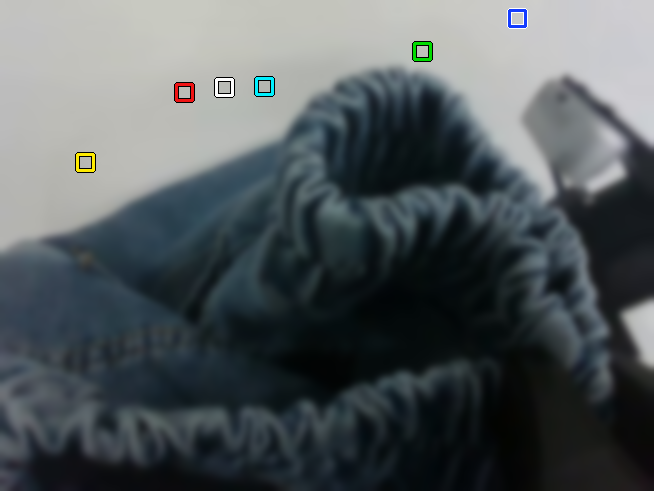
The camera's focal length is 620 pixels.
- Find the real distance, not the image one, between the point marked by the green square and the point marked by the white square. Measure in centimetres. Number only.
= 17.0
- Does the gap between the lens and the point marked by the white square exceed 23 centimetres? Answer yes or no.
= yes
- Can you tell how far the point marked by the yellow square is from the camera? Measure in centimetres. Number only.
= 35.2
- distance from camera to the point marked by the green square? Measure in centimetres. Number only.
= 49.0
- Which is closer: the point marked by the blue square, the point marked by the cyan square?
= point marked by the cyan square
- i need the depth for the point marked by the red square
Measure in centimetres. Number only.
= 39.3
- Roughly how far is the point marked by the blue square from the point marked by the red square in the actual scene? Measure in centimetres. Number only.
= 31.5
